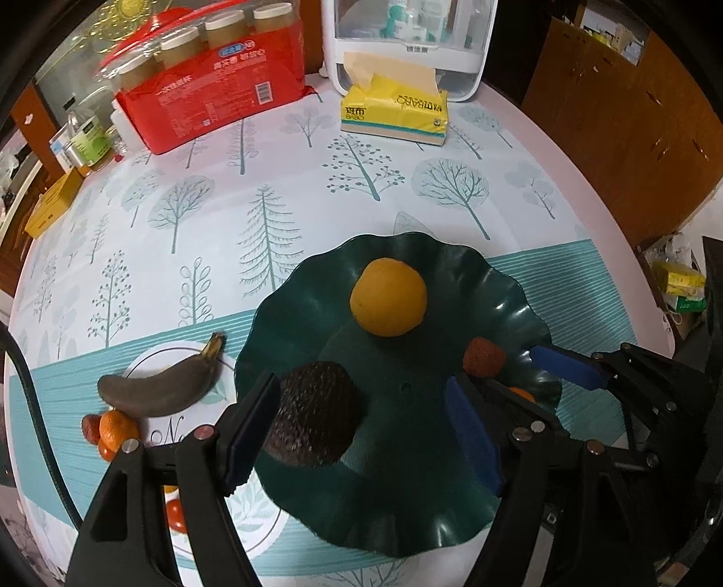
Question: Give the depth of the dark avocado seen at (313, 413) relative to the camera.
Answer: 5.6in or so.

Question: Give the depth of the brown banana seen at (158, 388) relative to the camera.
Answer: 6.5in or so.

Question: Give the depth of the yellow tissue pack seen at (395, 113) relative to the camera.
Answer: 10.8in or so.

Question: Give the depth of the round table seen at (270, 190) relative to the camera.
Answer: 10.8in or so.

